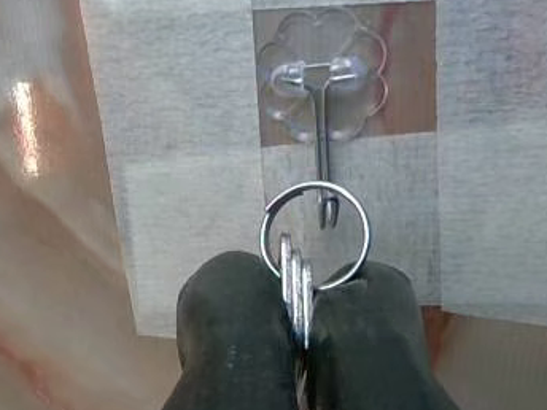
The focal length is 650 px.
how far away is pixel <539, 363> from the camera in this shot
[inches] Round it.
Around 5 in.
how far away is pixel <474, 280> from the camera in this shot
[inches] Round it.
Around 5 in.
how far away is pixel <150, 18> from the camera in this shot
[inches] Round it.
Around 4 in.
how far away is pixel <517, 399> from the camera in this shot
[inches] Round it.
Around 5 in.
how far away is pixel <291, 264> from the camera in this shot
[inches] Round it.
Around 4 in.
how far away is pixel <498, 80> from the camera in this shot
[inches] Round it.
Around 4 in.
